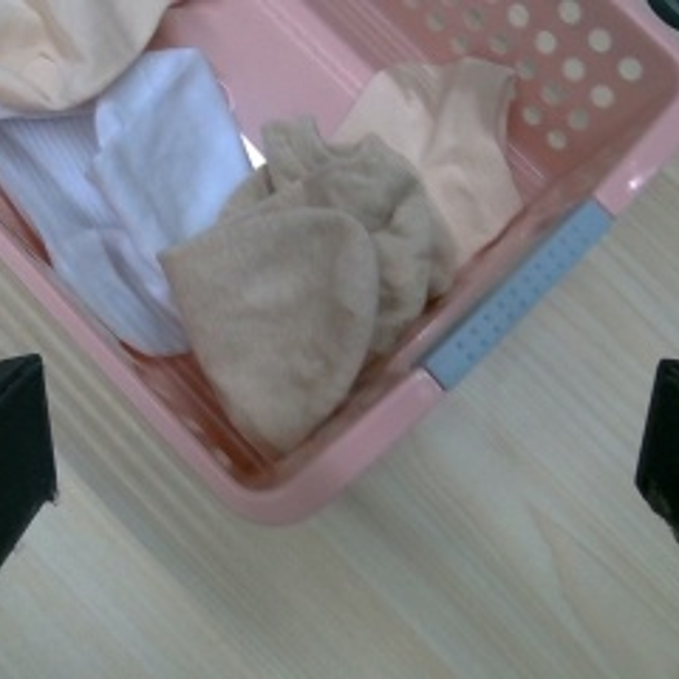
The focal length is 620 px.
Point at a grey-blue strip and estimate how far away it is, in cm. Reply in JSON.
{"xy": [553, 261], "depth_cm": 18.7}
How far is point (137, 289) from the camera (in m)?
0.246
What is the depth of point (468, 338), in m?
0.178
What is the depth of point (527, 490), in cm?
25.7
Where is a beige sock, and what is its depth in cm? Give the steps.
Pixel: (431, 106)
Opposite edges: (389, 71), (519, 205)
Size in the image = √((519 - 389)² + (205 - 71)²) = 187 px
Real size ≈ 8.5 cm
Distance = focal length · real size / size in the image = 620 · 8.5 / 187 = 28.2 cm
